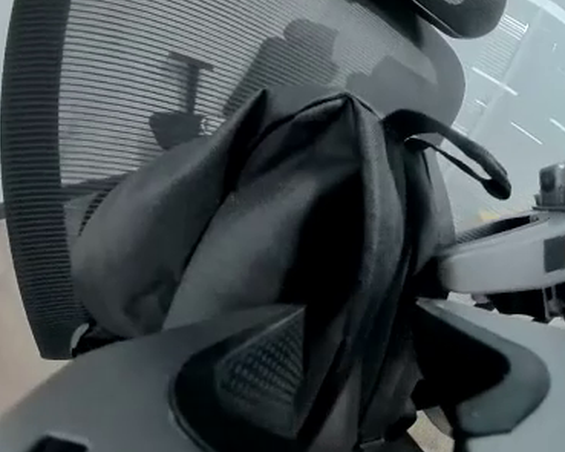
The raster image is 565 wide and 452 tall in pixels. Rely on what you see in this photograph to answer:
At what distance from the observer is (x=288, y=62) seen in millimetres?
200

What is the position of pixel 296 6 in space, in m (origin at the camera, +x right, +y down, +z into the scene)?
(-0.004, -0.212, 0.173)

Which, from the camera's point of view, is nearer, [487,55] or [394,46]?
[394,46]

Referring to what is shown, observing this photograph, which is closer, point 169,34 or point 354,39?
point 169,34

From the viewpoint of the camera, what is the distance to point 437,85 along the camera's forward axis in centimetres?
23.8

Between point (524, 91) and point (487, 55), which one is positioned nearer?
point (524, 91)

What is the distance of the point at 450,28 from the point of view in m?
0.162

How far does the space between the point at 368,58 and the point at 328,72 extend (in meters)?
0.055

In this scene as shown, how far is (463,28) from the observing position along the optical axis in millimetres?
156

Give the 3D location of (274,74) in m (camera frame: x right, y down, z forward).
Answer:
(-0.016, -0.146, 0.204)

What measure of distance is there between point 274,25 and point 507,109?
1071mm

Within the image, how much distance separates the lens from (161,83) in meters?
0.185

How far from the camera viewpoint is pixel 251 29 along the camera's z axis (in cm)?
17.8

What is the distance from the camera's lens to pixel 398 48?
20.6 cm

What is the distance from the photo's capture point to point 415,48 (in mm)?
208

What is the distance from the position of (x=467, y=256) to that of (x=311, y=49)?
23.6cm

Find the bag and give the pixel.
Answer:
(290, 218)

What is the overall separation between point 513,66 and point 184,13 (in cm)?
123.4
